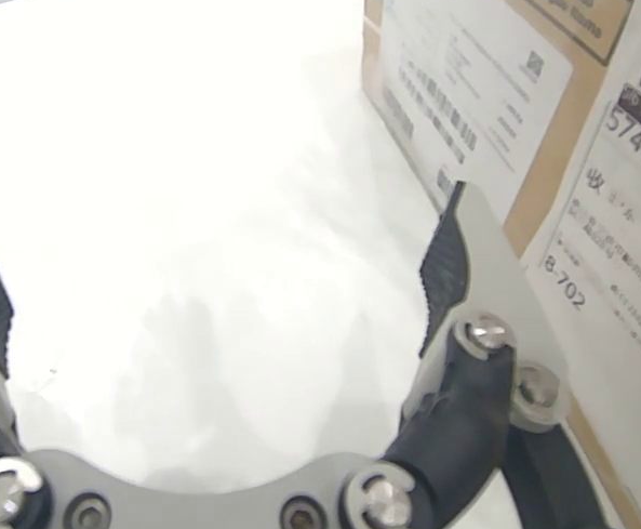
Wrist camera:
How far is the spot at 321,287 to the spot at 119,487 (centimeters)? 14.8 centimeters
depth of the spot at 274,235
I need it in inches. 8.7 inches
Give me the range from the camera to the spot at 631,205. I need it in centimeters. 12.5 centimeters
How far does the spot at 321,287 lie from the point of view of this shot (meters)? 0.210 meters
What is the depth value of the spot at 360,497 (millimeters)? 67 millimeters
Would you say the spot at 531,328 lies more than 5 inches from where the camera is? no
